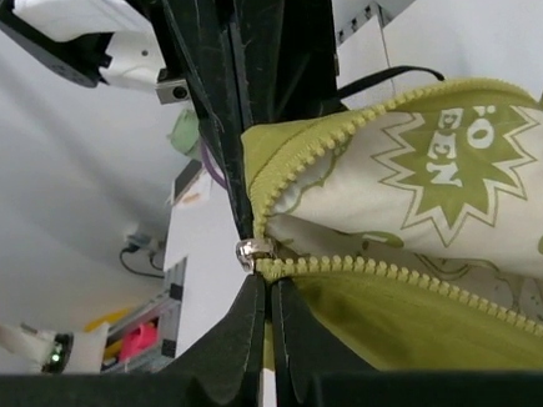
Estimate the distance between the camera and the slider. 6 inches
